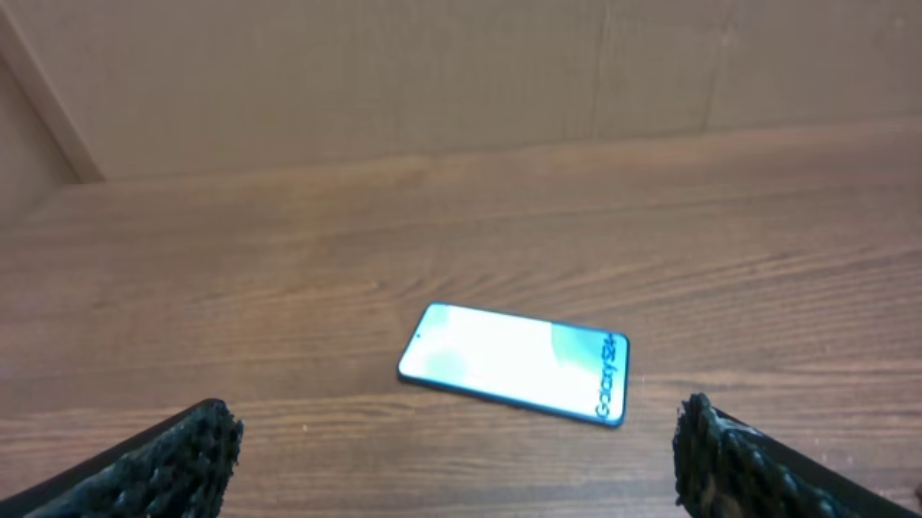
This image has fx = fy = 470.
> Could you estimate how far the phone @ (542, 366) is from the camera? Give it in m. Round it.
0.33 meters
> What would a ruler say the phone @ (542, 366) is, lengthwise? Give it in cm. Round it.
16 centimeters
